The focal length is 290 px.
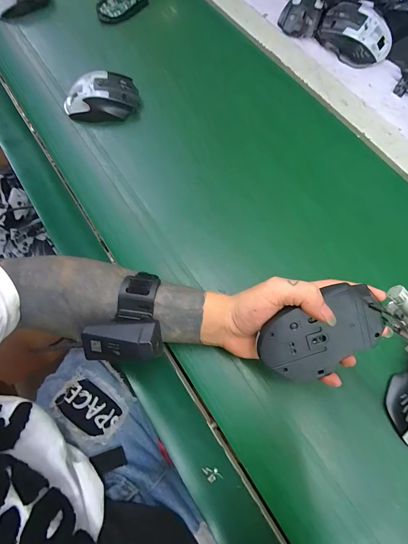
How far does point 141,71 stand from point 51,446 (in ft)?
2.523

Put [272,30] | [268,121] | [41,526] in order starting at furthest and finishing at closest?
[268,121]
[272,30]
[41,526]

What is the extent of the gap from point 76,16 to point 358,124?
0.570 metres

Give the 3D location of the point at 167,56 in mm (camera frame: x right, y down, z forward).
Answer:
(-91, -532, 701)

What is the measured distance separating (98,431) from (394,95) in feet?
2.281

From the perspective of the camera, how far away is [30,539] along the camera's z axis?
0.231 metres

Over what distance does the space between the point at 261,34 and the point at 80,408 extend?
710mm

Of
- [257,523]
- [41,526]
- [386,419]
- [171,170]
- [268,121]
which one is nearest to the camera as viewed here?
[41,526]

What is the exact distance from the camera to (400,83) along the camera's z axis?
1.488 ft

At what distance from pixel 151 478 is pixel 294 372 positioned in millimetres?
296

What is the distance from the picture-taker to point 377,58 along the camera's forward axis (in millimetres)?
471

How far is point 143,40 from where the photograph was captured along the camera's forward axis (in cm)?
60.0

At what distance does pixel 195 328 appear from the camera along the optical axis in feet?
0.931

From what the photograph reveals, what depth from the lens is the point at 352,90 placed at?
0.467 metres

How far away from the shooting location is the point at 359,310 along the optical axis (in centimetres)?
25.3

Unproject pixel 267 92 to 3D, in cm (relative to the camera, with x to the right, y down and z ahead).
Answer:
(13.1, -37.1, 58.7)

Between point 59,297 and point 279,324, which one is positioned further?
point 59,297

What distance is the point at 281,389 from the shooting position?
32.7cm

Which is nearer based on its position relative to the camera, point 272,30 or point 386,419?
point 386,419

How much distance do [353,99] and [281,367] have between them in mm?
448

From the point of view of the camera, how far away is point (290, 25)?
1.636 ft

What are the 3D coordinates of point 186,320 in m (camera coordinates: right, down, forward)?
(-0.017, 0.048, 0.282)
